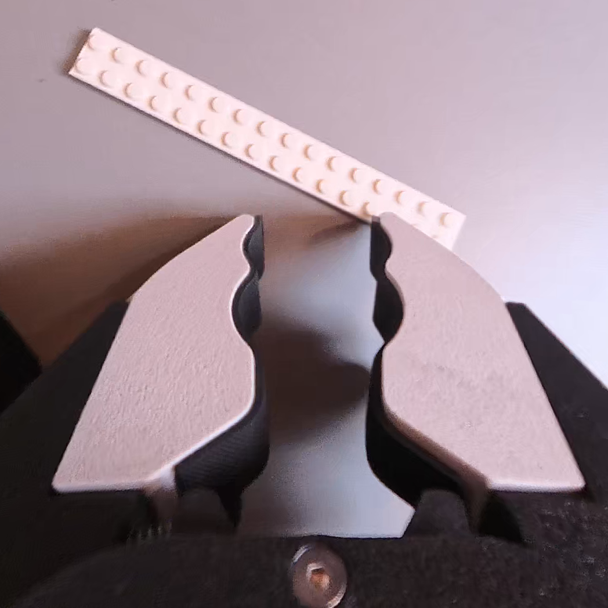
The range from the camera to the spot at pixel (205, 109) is 14.1 cm.
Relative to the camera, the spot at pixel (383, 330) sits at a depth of 10.6 cm.
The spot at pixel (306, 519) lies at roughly 15.5 cm from the camera.
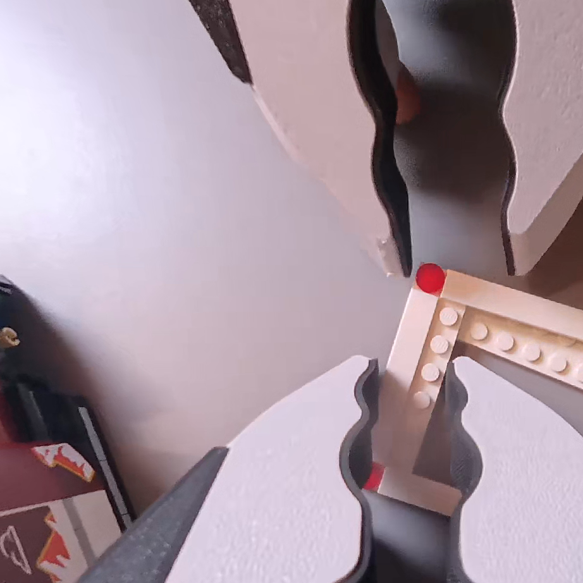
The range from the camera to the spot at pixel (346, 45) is 10.5 cm.
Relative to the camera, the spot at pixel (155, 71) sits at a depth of 18.2 cm.
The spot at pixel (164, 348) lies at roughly 16.0 cm from the camera.
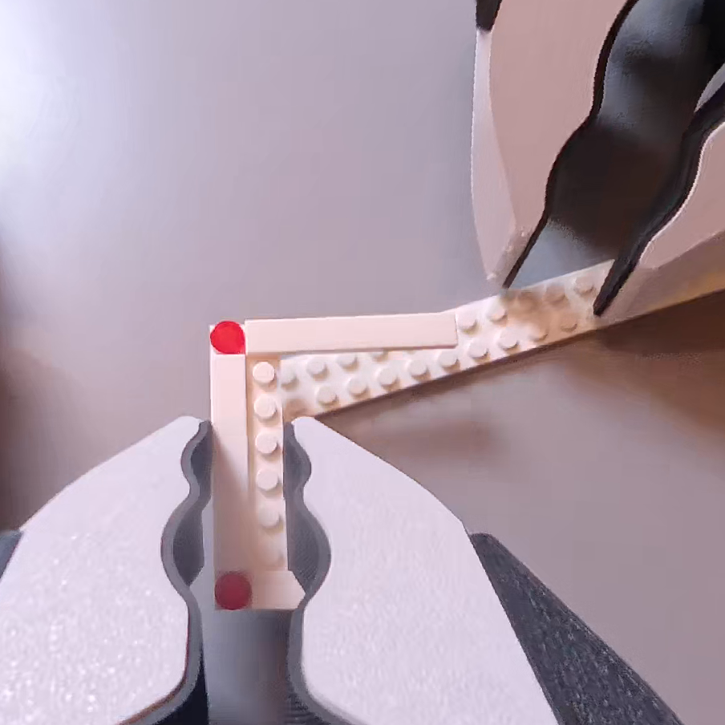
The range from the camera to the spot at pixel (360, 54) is 20.2 cm.
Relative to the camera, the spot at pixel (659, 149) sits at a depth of 20.7 cm.
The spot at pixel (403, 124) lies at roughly 19.7 cm from the camera.
